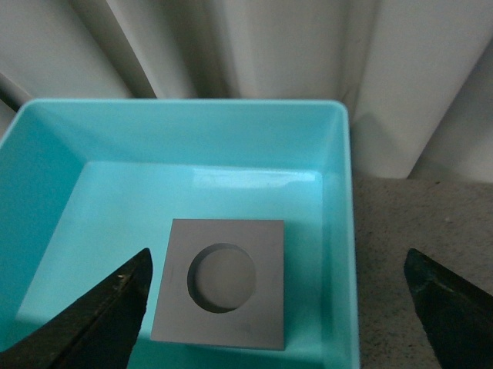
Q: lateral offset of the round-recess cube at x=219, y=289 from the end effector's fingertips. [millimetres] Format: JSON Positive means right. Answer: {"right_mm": -29}
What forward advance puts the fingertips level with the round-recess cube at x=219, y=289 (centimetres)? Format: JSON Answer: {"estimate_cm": 8}
